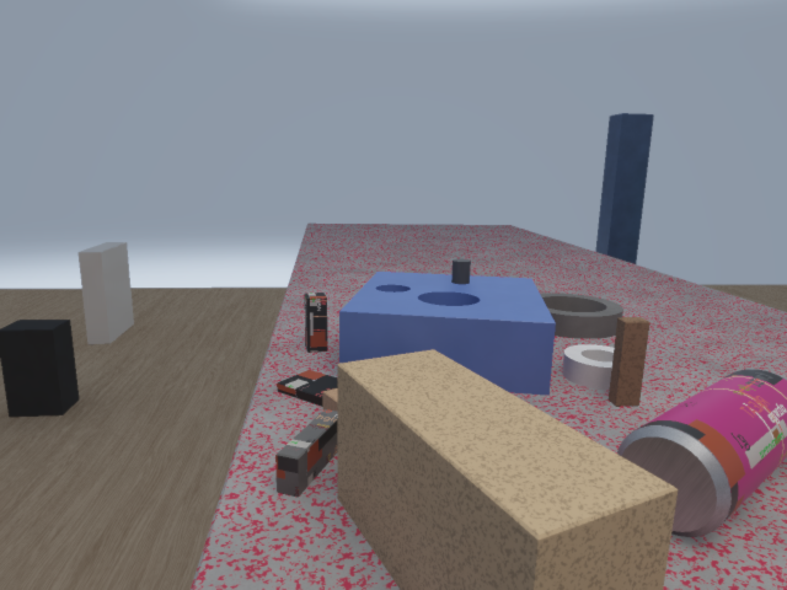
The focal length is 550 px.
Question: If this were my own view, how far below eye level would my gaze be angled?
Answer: 13 deg.

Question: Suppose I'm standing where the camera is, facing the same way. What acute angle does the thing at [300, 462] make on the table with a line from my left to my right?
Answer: 72 deg.

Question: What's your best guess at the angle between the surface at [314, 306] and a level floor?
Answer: 90 deg.

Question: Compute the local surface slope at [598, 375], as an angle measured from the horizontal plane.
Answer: 90 deg.

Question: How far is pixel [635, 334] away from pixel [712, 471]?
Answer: 164 millimetres.

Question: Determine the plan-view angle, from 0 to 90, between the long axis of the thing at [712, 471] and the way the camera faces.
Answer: 49 deg.

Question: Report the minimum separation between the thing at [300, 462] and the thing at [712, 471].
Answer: 154 millimetres.

